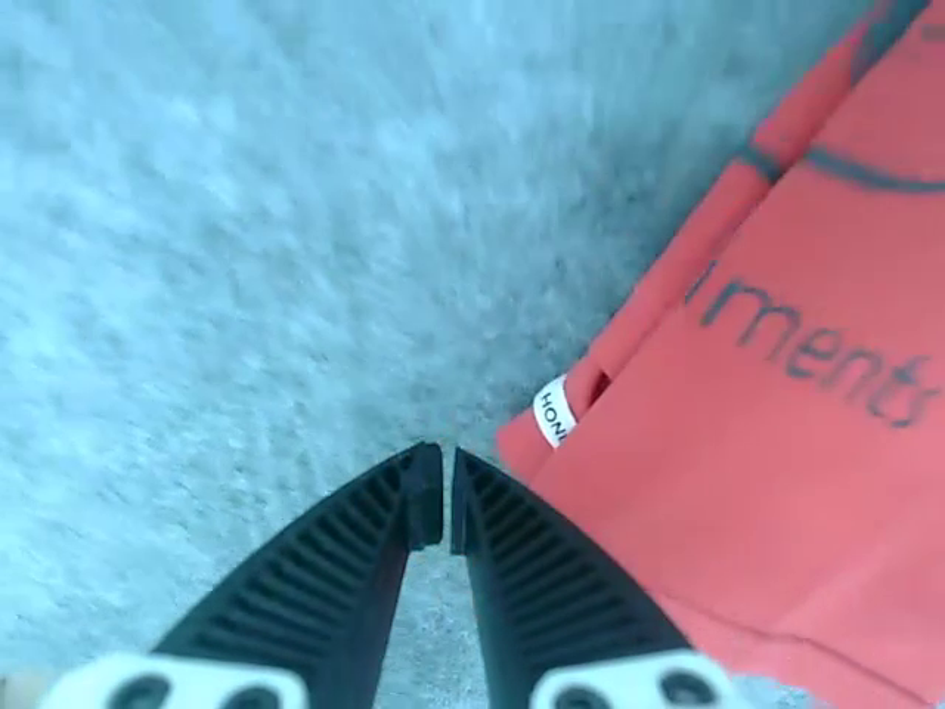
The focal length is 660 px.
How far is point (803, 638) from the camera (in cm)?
18.4
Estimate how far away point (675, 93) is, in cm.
14.0
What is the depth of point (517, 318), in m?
0.170
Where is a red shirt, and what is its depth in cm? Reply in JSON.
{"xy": [768, 445], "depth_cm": 15.5}
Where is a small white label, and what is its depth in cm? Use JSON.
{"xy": [550, 412], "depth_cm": 16.5}
